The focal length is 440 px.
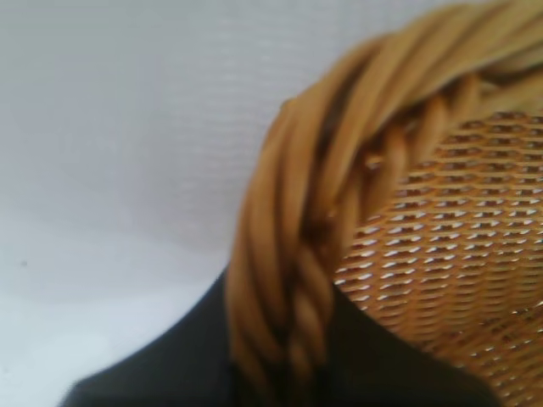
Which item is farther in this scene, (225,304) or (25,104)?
(25,104)

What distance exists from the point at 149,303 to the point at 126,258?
28mm

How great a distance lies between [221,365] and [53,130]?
0.147 meters

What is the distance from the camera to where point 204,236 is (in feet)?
0.708

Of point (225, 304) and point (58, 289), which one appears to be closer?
point (225, 304)

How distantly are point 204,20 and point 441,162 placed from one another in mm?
110

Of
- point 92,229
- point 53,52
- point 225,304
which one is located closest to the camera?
point 225,304

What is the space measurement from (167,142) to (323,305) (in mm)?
127

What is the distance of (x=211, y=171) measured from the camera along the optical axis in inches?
8.05

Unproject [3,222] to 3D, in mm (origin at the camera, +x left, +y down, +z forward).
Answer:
(113, 13, 183)

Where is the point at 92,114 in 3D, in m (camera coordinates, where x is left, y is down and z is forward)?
(0.075, -0.032, 0.179)

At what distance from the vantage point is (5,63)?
0.163 meters

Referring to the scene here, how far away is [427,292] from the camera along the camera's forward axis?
0.623ft

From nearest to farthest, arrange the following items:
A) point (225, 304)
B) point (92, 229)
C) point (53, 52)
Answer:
point (225, 304)
point (53, 52)
point (92, 229)

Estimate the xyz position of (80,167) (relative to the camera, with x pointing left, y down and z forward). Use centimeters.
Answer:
(8.3, -1.0, 18.5)

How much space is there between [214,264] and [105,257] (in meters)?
0.052

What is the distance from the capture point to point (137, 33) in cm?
17.3

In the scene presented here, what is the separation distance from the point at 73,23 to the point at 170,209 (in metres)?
0.086

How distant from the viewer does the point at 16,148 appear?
0.175 metres

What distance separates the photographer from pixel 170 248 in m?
0.212

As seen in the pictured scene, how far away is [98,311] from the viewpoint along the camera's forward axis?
0.698ft

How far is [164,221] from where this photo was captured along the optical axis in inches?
8.12
